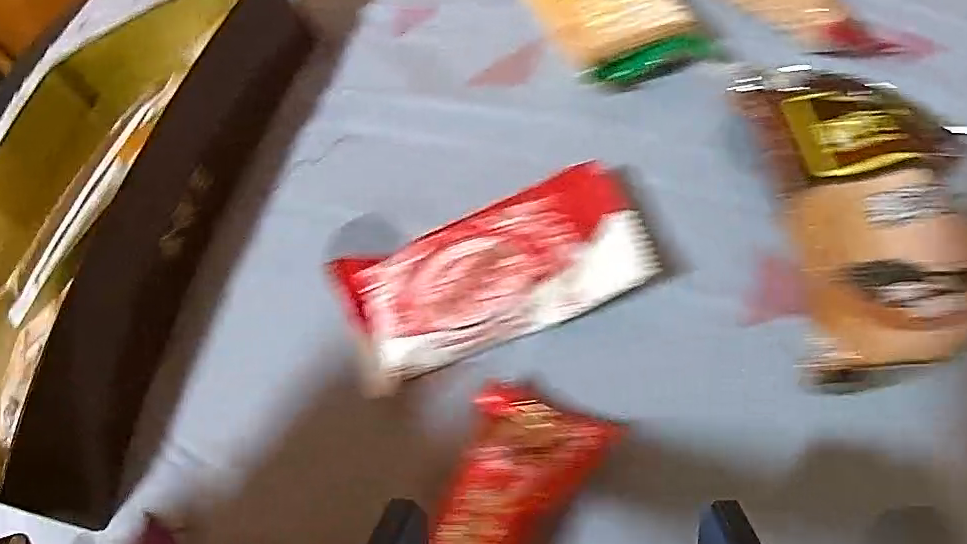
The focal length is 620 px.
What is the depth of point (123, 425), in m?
0.20
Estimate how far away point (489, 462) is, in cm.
15.6
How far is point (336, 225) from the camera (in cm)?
21.8
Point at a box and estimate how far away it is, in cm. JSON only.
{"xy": [73, 367], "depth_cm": 17.4}
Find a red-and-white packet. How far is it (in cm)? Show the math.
Pixel: (567, 245)
Endpoints: (472, 214), (520, 335)
Apparent span = sqrt((520 - 472)**2 + (335 - 214)**2) = 130 px
Actual span ~ 4.0 cm
Depth = focal length * actual span / apparent span = 620 * 4.0 / 130 = 19.1 cm
